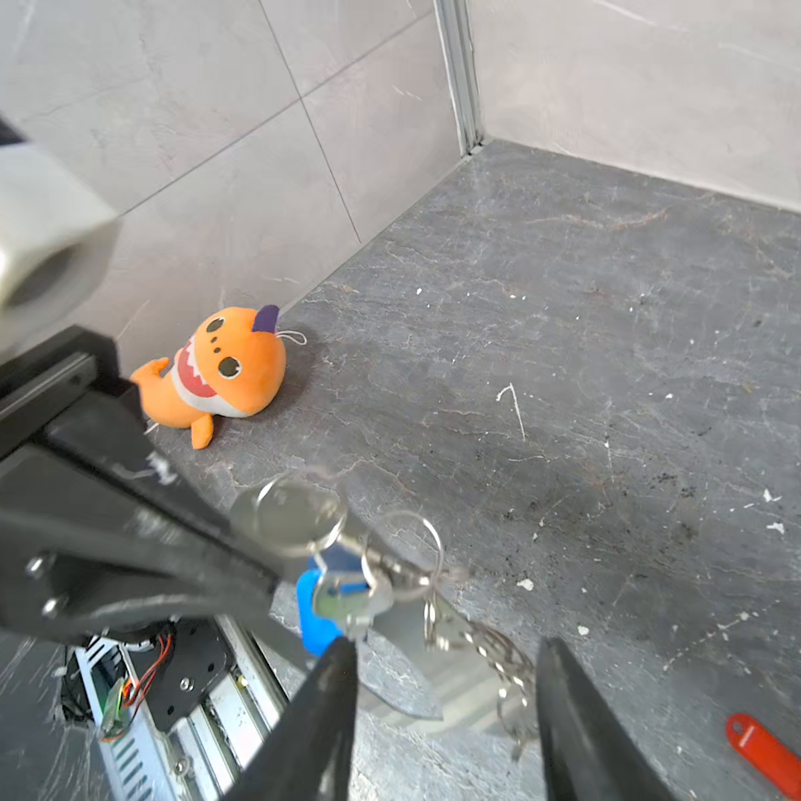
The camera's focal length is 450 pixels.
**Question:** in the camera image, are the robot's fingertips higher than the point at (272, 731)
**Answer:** Yes.

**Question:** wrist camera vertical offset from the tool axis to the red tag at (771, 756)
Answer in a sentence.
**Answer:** Looking through the wrist camera, the vertical separation between the gripper's forward line and the red tag at (771, 756) is 22.1 cm down.

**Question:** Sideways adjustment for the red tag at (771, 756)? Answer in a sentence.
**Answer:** Seen from the wrist camera, the red tag at (771, 756) is offset from the fingertips by 20.3 cm to the right.

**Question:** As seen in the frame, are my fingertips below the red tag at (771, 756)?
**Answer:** No.

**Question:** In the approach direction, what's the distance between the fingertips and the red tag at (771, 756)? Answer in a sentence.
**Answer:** In the pointing direction, the distance still to close between the jaws and the red tag at (771, 756) is 9.1 cm.

